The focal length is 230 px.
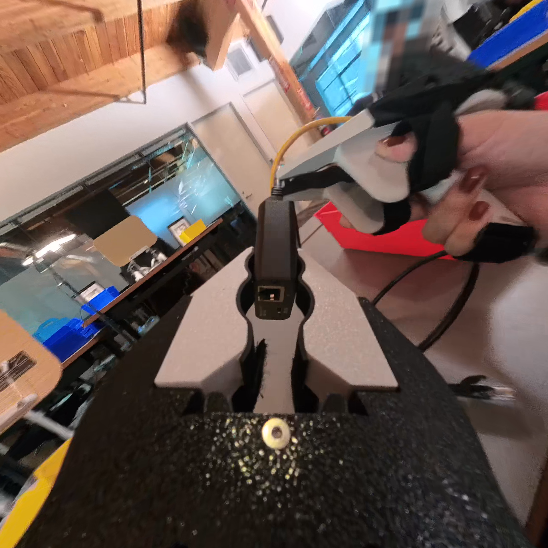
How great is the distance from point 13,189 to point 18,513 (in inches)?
166.56

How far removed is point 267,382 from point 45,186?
426.6 cm

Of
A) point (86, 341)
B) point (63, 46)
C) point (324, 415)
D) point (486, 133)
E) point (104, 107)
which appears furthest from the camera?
point (104, 107)

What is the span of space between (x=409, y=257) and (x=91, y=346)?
6.831ft

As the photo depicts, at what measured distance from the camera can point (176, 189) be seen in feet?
12.673

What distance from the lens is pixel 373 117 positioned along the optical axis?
13.6 centimetres

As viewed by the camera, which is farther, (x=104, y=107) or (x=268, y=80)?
(x=268, y=80)

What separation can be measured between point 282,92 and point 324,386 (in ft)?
19.682

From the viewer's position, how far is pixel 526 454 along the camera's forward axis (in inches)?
5.46

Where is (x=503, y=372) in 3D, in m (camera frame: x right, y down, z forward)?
(0.176, 0.075, 0.176)

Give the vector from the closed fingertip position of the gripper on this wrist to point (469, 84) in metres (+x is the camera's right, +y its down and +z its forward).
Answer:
(0.112, -0.094, -0.020)

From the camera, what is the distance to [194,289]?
2.336m

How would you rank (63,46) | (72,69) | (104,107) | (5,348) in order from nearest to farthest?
(5,348)
(63,46)
(72,69)
(104,107)

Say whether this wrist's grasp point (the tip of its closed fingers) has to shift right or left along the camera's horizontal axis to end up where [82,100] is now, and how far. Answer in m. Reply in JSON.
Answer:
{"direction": "left", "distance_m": 2.616}

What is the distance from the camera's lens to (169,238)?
12.403 feet

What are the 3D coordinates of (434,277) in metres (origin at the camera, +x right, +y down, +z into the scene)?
(0.205, 0.005, 0.294)

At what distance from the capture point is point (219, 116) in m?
4.144

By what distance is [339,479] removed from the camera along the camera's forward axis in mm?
43

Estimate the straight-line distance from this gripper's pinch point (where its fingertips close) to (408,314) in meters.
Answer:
0.210

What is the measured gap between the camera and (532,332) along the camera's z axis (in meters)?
0.185

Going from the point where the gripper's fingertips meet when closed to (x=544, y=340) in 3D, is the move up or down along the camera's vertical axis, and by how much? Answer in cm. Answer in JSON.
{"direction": "down", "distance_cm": 6.6}

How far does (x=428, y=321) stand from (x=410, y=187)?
17.1cm

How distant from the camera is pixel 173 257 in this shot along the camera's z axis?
5.630 ft

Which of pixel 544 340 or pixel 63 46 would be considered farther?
pixel 63 46

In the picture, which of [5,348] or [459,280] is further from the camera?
[5,348]

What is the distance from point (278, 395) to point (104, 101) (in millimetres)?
4608

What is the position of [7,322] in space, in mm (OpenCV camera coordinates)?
(-552, 101, 476)
